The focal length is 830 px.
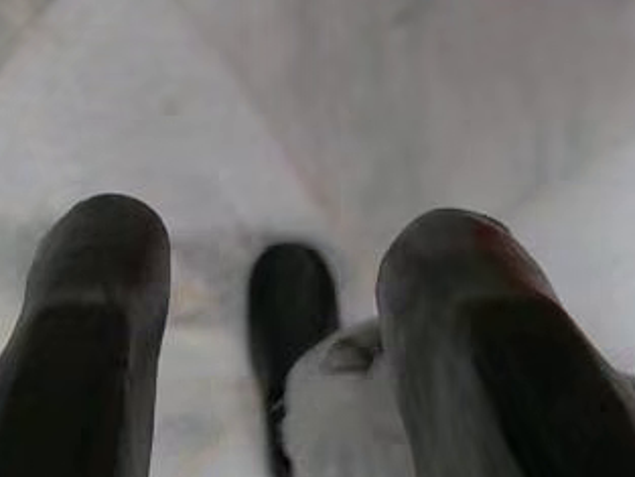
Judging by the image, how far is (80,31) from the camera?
64.1 centimetres

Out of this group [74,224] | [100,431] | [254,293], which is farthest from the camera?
[254,293]

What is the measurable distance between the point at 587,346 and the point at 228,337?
1.913 feet

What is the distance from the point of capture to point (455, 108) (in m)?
0.659

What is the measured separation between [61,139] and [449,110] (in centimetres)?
30.5

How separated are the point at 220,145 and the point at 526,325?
1.920 ft

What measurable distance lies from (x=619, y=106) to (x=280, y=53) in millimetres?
264

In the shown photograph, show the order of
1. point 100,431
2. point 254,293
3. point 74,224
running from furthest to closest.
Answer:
1. point 254,293
2. point 74,224
3. point 100,431

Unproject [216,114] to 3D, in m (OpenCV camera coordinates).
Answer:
(-0.081, -0.097, 0.648)

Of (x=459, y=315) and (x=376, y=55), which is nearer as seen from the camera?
(x=459, y=315)

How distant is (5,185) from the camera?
637mm

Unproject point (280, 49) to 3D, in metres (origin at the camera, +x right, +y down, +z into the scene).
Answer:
(-0.030, -0.148, 0.651)

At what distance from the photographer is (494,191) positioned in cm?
66.1

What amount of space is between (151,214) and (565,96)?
609mm

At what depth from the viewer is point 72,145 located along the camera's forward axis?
0.640 meters

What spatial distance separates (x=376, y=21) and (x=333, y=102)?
2.83 inches

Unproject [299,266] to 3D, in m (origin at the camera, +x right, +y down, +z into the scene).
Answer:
(-0.015, 0.022, 0.634)

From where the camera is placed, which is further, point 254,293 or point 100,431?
point 254,293

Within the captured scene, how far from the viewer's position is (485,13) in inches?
26.01

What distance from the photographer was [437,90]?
658 millimetres

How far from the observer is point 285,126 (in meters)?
0.651

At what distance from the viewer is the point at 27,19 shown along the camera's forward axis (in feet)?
2.093
